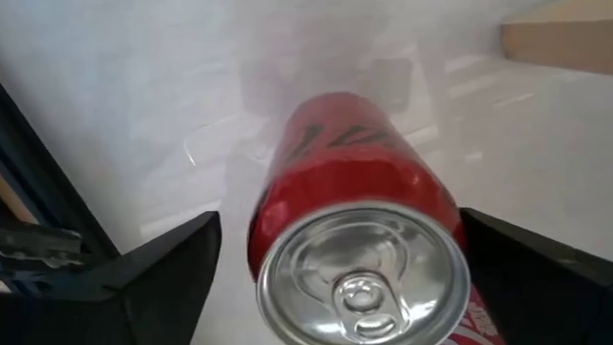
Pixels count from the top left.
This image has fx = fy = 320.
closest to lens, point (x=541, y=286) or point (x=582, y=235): Point (x=541, y=286).
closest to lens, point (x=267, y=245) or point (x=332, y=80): Point (x=267, y=245).
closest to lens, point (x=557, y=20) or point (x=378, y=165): Point (x=378, y=165).
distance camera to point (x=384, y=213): 7.8 centimeters.
